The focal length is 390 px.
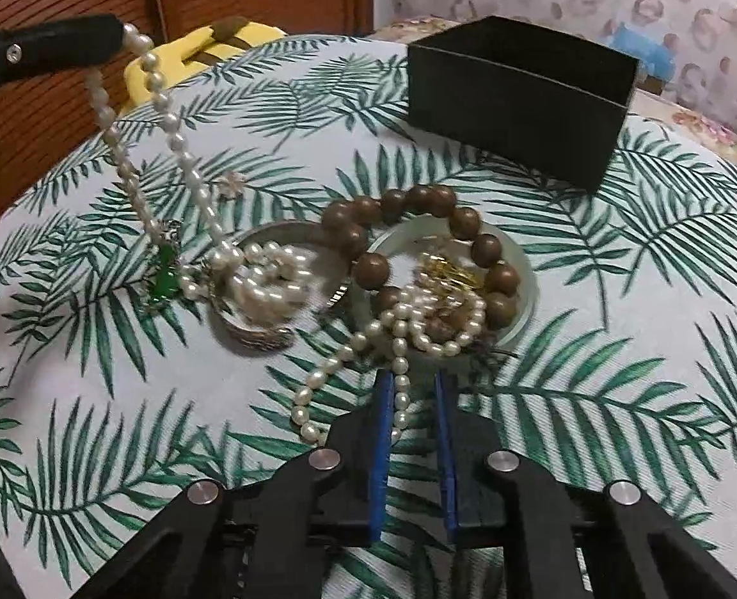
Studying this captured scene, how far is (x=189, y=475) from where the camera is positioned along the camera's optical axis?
0.383 feet

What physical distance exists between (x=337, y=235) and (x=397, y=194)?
41mm

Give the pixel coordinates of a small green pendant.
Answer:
(164, 283)

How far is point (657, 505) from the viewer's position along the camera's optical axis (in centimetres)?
5.4

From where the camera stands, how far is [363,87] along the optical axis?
27.9 centimetres

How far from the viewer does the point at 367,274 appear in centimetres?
13.8

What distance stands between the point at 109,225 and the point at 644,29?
215.1 cm

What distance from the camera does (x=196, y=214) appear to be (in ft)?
0.648

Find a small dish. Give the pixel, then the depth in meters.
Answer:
(523, 290), 0.139 meters

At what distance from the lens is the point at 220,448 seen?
12.2cm

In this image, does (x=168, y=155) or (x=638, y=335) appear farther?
(x=168, y=155)

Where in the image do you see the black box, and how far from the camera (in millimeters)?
[519, 105], 177 millimeters

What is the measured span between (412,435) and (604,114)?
167 millimetres

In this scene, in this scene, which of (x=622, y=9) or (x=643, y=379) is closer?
(x=643, y=379)

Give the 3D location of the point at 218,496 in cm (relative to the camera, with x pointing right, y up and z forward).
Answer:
(-3.1, -3.9, 6.7)

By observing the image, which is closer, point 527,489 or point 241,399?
point 527,489

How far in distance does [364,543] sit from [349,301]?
97 millimetres

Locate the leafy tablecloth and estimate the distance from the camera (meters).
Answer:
[673,367], 0.123 meters

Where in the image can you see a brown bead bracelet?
[420,197]

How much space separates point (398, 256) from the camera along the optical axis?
168 mm

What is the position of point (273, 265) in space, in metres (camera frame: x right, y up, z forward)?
(-0.037, 0.013, 0.152)

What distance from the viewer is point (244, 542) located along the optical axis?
63 mm
